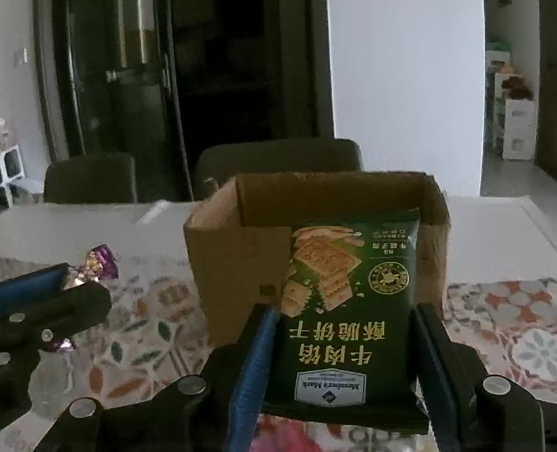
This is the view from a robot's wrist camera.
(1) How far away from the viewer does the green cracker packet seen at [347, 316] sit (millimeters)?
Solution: Looks like 111 mm.
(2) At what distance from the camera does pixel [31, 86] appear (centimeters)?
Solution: Depth: 171.6 cm.
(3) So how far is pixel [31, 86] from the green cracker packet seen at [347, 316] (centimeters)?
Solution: Estimated: 228.6 cm.
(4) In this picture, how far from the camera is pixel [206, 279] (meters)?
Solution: Estimated at 0.354 m.
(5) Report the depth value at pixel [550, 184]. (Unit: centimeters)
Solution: Maybe 252.3 cm.
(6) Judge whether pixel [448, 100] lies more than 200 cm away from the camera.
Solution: No.
